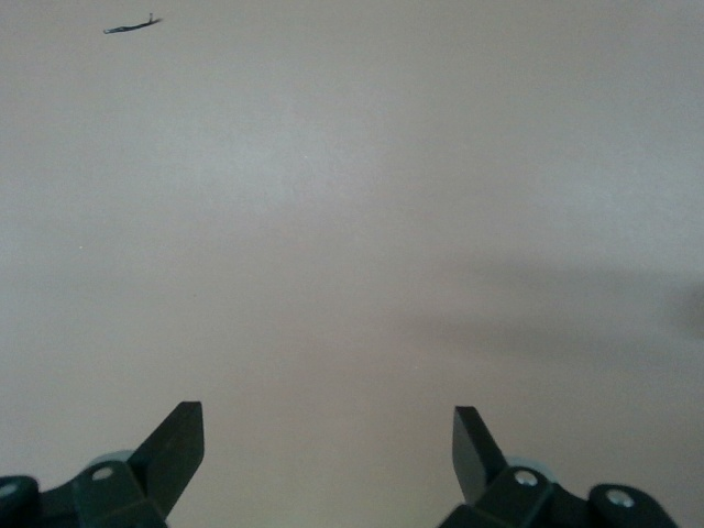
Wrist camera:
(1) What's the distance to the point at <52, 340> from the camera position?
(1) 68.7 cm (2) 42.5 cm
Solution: 1
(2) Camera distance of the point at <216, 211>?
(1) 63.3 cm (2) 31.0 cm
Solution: 1
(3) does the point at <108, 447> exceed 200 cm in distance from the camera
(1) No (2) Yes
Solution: 1
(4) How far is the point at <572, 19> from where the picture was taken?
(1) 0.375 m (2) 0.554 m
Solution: 2
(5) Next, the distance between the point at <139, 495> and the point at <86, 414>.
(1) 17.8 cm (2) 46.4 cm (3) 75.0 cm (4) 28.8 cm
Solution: 3
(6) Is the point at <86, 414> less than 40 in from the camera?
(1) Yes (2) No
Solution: 1
